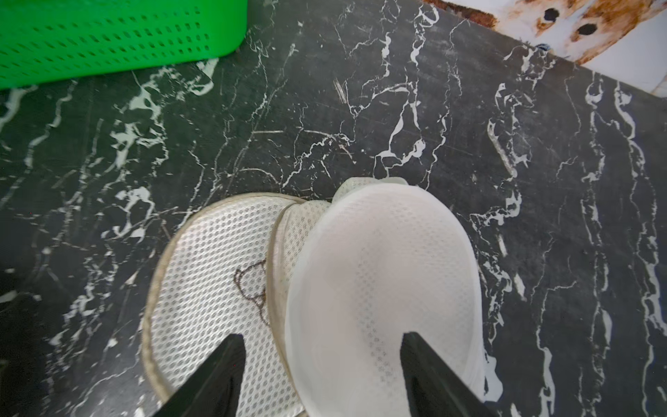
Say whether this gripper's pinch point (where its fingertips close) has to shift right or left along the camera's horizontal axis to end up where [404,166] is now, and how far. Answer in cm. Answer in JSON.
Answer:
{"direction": "right", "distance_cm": 7.9}

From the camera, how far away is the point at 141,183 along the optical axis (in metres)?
0.195

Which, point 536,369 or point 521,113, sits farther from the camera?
point 521,113

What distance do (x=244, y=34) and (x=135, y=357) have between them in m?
0.276

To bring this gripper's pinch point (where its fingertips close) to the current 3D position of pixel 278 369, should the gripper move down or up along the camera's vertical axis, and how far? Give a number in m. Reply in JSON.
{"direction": "down", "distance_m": 0.059}

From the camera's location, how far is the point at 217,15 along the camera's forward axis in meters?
0.190

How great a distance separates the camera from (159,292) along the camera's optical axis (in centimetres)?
16.9

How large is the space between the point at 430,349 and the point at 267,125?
0.683ft

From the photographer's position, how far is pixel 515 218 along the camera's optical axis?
0.236 m

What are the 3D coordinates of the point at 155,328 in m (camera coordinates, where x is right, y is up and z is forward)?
(-0.118, -0.077, 0.163)

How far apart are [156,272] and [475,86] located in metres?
0.364

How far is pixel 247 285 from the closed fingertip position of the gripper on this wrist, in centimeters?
10.3

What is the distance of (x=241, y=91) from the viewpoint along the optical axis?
0.751ft

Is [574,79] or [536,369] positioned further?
[574,79]

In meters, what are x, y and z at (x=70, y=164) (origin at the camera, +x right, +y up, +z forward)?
(-0.209, 0.036, 0.191)

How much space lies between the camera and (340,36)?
26.2cm

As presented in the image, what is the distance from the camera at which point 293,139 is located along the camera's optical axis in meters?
0.224

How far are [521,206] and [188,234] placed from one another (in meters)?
0.317

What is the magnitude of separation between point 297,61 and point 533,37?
332 mm

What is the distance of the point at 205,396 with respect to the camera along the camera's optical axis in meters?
0.065

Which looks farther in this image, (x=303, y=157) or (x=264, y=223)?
(x=303, y=157)

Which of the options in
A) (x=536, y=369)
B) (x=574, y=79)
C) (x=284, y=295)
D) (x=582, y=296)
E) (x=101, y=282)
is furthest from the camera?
(x=574, y=79)

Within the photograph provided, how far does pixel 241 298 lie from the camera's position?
0.580 ft

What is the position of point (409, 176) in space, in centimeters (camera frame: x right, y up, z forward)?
(8.5, 3.2, 23.1)

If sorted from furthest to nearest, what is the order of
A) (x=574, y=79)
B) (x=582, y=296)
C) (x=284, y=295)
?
1. (x=574, y=79)
2. (x=582, y=296)
3. (x=284, y=295)

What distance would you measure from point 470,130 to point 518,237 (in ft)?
0.377

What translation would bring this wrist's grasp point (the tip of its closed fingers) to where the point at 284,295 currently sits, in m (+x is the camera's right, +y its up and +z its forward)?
(-0.026, -0.001, 0.058)
